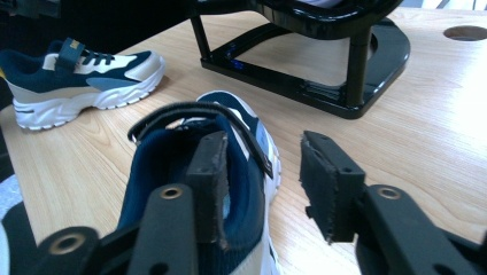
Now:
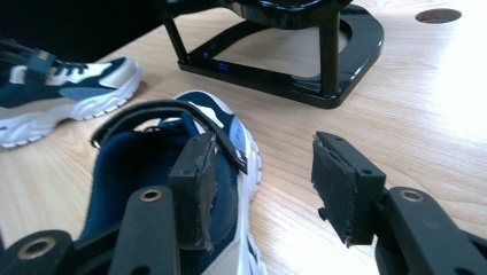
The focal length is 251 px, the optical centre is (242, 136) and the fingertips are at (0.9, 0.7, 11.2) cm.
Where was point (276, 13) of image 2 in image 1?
[306, 21]
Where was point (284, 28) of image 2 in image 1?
[315, 37]
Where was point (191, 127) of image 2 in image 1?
[227, 130]
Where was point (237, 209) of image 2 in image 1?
[264, 212]
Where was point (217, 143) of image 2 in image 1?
[248, 147]
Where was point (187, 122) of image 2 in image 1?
[223, 124]
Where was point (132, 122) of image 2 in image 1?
[167, 119]
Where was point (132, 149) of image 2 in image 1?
[164, 146]
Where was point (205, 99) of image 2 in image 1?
[230, 100]
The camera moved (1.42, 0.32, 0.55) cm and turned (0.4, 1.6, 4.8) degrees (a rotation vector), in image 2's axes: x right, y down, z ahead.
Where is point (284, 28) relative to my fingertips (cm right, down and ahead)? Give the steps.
Match in image 1: (315, 37)
Lens distortion: small
Without the rotation = (315, 37) rotated by (-0.4, -1.6, -4.8) degrees = (299, 34)
Parallax in x = 299 − 284 = 15 px
Pixels from centre = 299 − 242 = 57 px
Depth = (focal length × move right − pixels from centre × move ahead) ÷ parallax = (251 × 1.42 − 57 × 0.55) ÷ 15 = (356.42 − 31.35) ÷ 15 = 325.07 ÷ 15 = 21.7 cm
Right of the camera ≈ 3.6 cm
Down from the camera ≈ -9.5 cm
Offset = (right, down, depth) − fingertips = (3.6, -9.5, 21.7) − (0.9, 0.7, 11.2) = (2.7, -10.2, 10.5) cm
Between the fingers? no
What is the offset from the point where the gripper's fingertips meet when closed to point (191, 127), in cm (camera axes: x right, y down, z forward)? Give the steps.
Match in image 1: (227, 130)
Lens distortion: small
Without the rotation = (227, 130) rotated by (-0.4, -1.6, -4.8) degrees = (220, 133)
Parallax in x = 220 − 191 = 29 px
Pixels from centre = 220 − 242 = -22 px
Depth = (focal length × move right − pixels from centre × move ahead) ÷ parallax = (251 × 1.42 − (-22) × 0.55) ÷ 29 = (356.42 − (-12.1)) ÷ 29 = 368.52 ÷ 29 = 12.7 cm
Right of the camera = (x − centre x) × depth ÷ focal length = (191 − 242) × 12.7 ÷ 251 = -2.6 cm
Down from the camera = (y − centre y) × depth ÷ focal length = (127 − 136) × 12.7 ÷ 251 = -0.5 cm
Offset = (right, down, depth) − fingertips = (-2.6, -0.5, 12.7) − (0.9, 0.7, 11.2) = (-3.5, -1.2, 1.5) cm
Between the fingers? no
